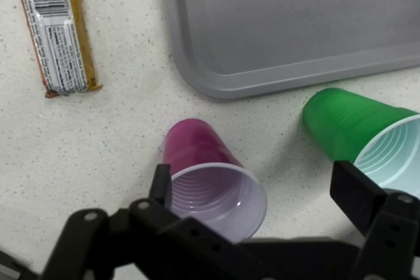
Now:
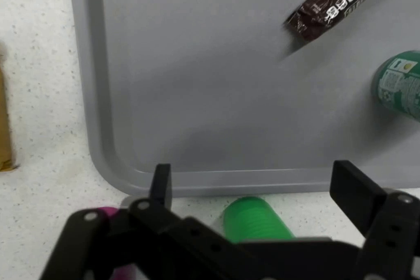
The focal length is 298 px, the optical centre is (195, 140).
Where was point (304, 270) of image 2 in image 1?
on the gripper
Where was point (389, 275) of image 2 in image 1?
on the gripper
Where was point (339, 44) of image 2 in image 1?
out of view
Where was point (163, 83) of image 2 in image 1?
out of view
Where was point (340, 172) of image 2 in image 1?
on the gripper
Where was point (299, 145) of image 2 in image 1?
[378, 21]
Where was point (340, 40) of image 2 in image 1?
out of view
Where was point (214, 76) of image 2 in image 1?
out of view
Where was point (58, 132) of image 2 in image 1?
[135, 42]
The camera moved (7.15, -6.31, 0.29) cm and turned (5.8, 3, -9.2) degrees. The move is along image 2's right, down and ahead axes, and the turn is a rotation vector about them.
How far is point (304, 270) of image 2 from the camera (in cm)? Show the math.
Match in image 1: it moves with the camera, so can't triangulate
Estimated depth ≈ 8.2 cm
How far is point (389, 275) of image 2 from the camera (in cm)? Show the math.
Match in image 1: it moves with the camera, so can't triangulate
Estimated depth ≈ 7.0 cm
